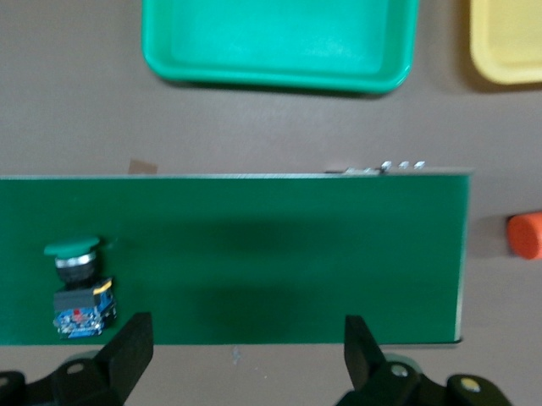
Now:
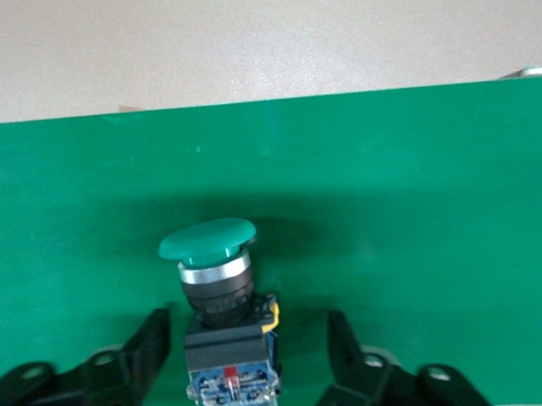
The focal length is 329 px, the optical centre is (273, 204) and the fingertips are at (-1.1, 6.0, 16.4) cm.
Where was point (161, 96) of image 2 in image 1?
[162, 156]
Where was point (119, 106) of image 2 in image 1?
[130, 159]
